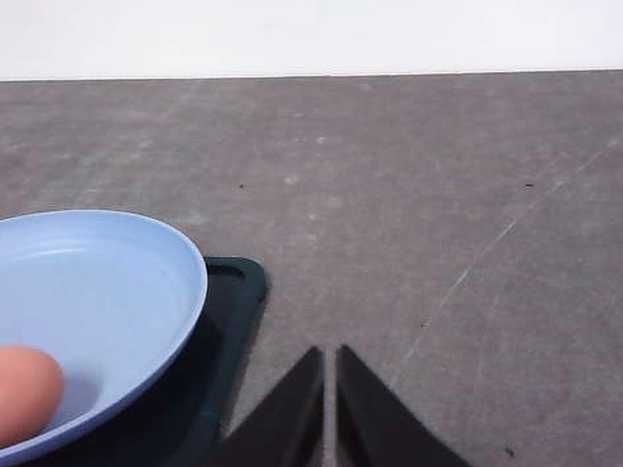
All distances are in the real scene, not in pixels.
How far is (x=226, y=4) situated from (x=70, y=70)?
0.704ft

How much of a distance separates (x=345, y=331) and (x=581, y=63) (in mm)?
516

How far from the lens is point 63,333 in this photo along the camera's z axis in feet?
1.071

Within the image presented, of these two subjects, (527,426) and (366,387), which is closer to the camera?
(366,387)

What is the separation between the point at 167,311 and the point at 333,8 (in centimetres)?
45.9

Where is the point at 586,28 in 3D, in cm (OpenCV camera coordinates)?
(30.6, -22.8, 65.0)

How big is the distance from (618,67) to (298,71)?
1.208 ft

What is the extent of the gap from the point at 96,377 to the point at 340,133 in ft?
1.097

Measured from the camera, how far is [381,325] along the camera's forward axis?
1.067ft

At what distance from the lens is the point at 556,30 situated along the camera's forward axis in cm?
65.5

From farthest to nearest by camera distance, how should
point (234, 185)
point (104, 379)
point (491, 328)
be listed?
point (234, 185) > point (491, 328) > point (104, 379)

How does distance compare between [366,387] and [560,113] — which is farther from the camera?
[560,113]

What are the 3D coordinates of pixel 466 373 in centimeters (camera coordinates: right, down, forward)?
(7.7, 6.9, 29.3)

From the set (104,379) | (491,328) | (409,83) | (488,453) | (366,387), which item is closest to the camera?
(366,387)

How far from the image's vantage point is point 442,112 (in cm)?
58.9

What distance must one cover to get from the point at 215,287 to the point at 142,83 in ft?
1.443

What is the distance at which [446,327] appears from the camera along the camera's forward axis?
0.322m

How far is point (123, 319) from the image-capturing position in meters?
0.331

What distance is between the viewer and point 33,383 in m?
0.250

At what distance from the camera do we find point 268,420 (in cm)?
9.0

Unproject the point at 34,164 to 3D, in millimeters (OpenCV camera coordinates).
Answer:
(-243, -61, 531)

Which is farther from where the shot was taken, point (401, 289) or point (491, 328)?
point (401, 289)

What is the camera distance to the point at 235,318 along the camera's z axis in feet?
1.077
